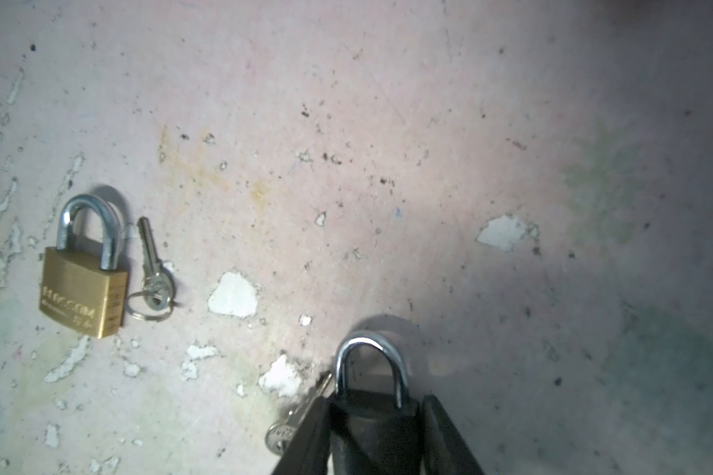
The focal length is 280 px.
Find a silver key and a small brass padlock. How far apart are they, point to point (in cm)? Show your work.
Silver key: at (158, 284), depth ≈ 11.4 cm
Small brass padlock: at (85, 286), depth ≈ 11.1 cm
Difference in the image plane ≈ 2.8 cm
Depth difference = 11.4 - 11.1 = 0.3 cm
Total distance = √(difference in the image plane² + depth difference²) = √(2.8² + 0.3²) = 2.8 cm
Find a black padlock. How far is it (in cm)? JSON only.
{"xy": [374, 420], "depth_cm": 8.6}
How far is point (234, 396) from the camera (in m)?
0.113
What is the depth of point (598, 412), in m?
0.087
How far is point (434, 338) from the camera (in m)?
0.095
